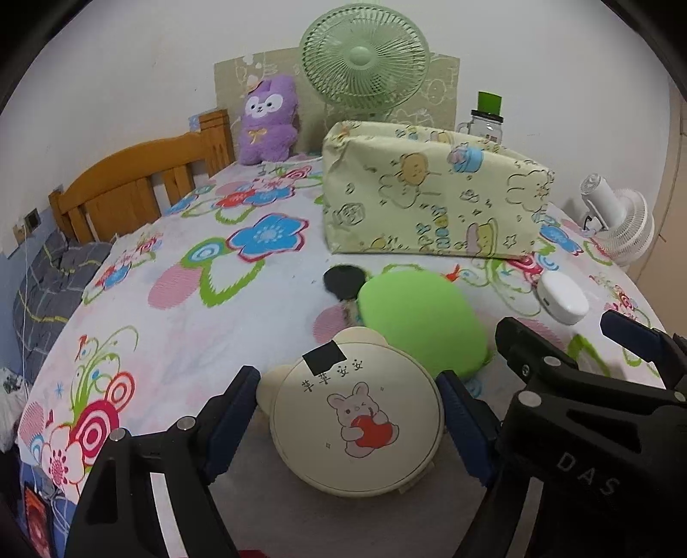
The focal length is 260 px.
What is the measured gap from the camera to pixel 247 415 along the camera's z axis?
97 mm

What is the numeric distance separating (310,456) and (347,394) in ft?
0.104

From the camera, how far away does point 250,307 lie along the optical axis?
0.180 metres

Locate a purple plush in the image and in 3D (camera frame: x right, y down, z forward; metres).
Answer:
(269, 120), at (-0.161, -0.377, 0.444)

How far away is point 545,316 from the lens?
0.168 metres

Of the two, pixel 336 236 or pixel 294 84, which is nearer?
pixel 336 236

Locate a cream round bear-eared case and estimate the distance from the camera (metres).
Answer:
[352,421], 0.099 metres

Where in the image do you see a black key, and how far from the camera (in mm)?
(344, 281), 193 mm

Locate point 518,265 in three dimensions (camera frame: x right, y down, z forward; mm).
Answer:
(168, -34, 217)

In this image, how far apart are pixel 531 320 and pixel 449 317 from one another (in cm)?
7.6

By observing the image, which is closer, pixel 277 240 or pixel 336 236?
pixel 336 236

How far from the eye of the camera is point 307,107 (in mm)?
497

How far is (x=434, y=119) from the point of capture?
51.1cm

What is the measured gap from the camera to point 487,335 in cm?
15.6

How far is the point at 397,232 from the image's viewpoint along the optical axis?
20.6cm

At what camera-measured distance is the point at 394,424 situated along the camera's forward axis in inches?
3.83

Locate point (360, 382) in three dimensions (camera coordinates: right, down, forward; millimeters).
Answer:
(6, 36, 112)

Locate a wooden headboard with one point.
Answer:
(129, 189)

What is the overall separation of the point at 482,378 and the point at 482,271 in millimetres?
109

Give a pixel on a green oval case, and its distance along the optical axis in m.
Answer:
(421, 318), 0.159 m

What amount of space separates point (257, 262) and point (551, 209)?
49.2 cm

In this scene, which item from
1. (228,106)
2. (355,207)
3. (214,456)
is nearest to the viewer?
(214,456)
